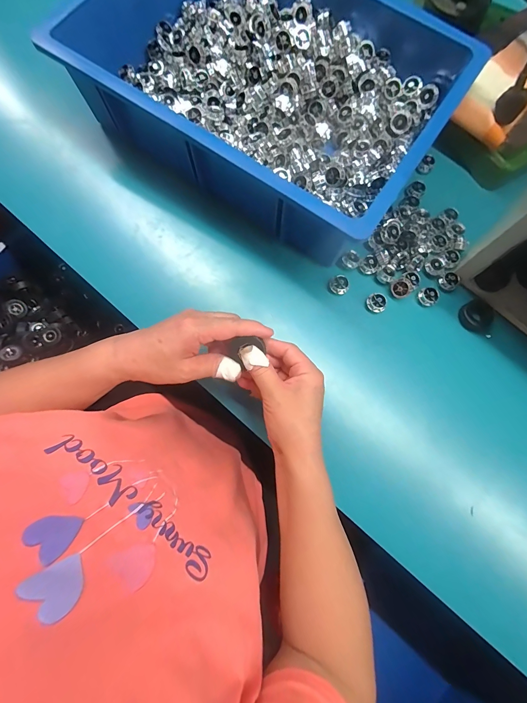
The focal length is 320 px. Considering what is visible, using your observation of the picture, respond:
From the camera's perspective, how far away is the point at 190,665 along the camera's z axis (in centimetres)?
18.9

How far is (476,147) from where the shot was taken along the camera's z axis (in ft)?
1.526

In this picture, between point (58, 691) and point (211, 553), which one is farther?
point (211, 553)

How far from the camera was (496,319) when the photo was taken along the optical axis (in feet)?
1.388

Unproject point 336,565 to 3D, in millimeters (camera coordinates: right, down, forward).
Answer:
(64, 188, 278)

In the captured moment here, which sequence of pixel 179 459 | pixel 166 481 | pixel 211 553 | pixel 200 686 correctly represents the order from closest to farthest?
pixel 200 686 < pixel 211 553 < pixel 166 481 < pixel 179 459

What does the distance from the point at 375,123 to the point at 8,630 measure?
0.604 metres

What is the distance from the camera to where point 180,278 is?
42.0 centimetres

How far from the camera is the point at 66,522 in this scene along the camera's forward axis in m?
0.201

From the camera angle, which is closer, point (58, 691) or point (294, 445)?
point (58, 691)

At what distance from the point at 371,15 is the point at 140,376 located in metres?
0.558

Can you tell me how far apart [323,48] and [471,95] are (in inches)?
7.98

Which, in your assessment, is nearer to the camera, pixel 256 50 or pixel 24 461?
pixel 24 461

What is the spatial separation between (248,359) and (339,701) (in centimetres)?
27.5

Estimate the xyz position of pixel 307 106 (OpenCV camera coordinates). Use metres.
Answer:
(0.062, -0.344, 0.444)

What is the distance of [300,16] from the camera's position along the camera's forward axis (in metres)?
0.425

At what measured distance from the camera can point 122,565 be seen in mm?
202

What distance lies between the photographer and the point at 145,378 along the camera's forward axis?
0.308m

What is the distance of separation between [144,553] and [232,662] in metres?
0.094

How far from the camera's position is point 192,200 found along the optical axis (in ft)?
1.410

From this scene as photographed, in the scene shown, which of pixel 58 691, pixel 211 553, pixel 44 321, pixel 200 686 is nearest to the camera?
pixel 58 691

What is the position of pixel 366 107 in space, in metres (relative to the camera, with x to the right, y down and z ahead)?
(0.141, -0.335, 0.433)

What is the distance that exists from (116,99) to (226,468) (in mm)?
458
